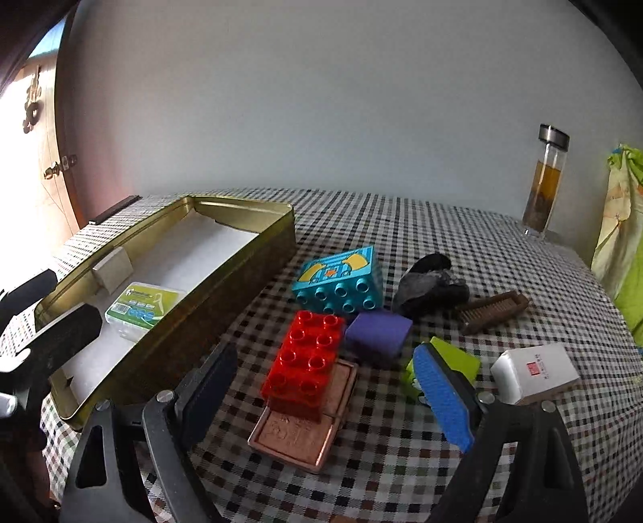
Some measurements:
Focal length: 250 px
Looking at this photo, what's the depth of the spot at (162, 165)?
Close to 49.0 cm.
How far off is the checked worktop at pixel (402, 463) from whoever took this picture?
I'd estimate 10.5 cm.
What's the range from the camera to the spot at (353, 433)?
Around 12.3 cm.
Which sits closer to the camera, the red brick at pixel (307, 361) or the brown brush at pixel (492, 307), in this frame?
Going with the red brick.
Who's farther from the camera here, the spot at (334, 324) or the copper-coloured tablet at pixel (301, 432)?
the spot at (334, 324)
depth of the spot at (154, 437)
Maybe 4.5 cm.
